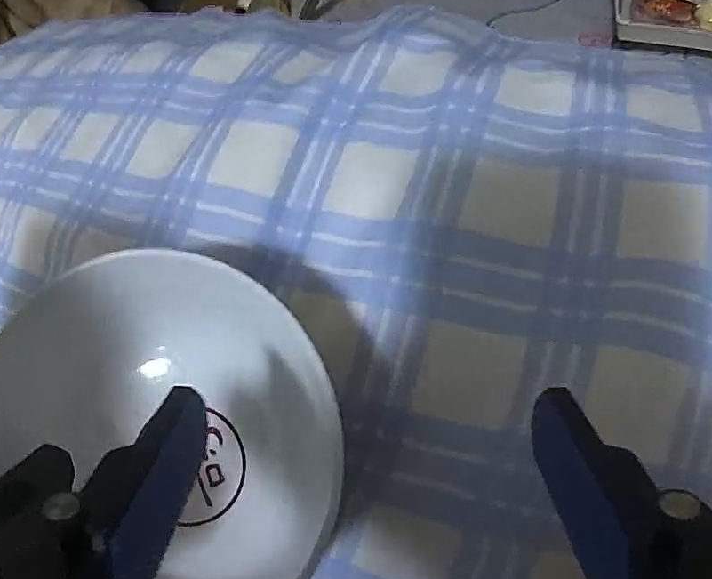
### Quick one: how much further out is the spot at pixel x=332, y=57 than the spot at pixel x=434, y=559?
From the camera, the spot at pixel x=332, y=57 is more distant than the spot at pixel x=434, y=559 by 8.6 cm.

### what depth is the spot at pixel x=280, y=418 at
Relative to the camera, the spot at pixel x=280, y=418 sits at a depth of 15.9 cm.

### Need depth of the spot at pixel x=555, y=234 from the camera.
The spot at pixel x=555, y=234 appears at a camera distance of 16.1 cm.

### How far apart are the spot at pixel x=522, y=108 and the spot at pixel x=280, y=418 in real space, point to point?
Going straight from the spot at pixel x=522, y=108 to the spot at pixel x=280, y=418 covers 13.4 cm.

